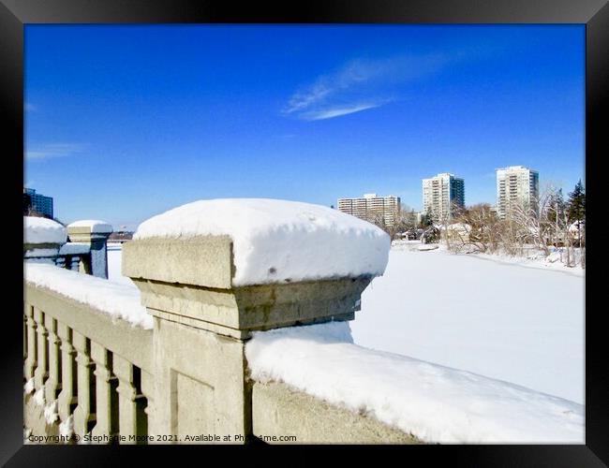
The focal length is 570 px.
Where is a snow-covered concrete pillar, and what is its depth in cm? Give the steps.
Location: (239, 297)
Edges: (151, 426), (331, 209)
Size in pixels = sqrt((331 - 151)^2 + (426 - 209)^2) = 282 px
True size: about 81.5 cm
Depth = focal length * true size / size in pixels = 570 * 81.5 / 282 = 164.7 cm
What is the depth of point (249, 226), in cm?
145.7
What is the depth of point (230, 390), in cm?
163.2
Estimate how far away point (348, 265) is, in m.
1.661
